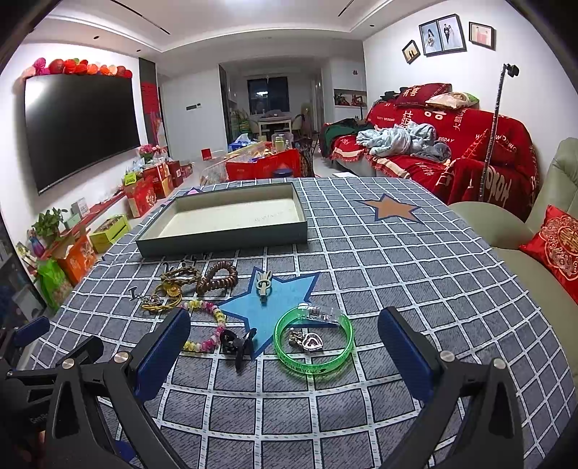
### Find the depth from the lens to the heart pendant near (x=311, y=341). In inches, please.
7.7 inches

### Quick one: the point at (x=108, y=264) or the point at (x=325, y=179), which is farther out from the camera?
the point at (x=325, y=179)

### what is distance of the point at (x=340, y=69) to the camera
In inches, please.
140.2 inches

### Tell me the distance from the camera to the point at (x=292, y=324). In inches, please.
8.6 inches

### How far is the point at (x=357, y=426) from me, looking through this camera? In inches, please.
4.8 inches

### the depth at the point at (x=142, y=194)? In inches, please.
81.0 inches

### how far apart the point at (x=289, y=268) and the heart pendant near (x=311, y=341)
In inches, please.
4.7 inches

